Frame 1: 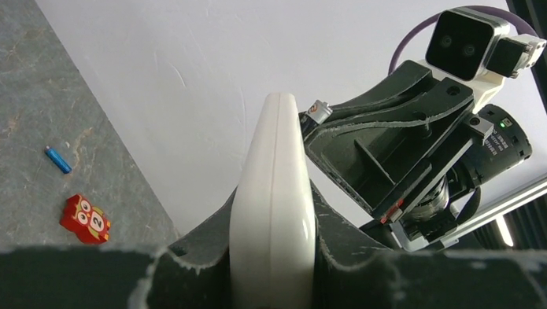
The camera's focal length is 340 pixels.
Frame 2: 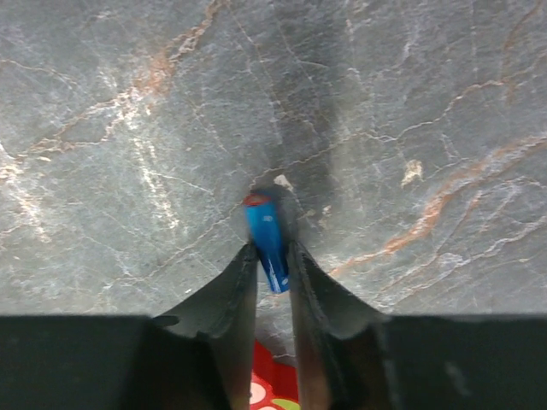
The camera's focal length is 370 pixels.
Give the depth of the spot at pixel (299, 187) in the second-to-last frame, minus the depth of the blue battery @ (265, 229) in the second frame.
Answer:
-5.3 cm
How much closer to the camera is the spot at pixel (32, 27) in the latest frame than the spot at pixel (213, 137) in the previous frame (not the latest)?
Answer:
69.2 cm
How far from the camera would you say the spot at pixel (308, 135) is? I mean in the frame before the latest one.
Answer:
16.7 cm
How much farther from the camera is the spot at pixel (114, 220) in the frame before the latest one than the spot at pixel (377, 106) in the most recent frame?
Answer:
44.0 cm
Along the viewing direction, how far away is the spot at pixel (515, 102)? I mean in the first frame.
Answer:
81.9 cm
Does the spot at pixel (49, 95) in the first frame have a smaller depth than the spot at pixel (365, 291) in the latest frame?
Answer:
No
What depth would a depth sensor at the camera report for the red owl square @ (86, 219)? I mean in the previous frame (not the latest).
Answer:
46.8 cm
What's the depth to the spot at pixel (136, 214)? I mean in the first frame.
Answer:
64.0 cm
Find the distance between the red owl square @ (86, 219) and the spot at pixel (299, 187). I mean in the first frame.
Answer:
47.2 cm
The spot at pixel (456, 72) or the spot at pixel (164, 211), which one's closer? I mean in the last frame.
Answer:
The spot at pixel (456, 72)
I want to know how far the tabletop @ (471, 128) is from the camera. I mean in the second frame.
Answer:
12.7 cm
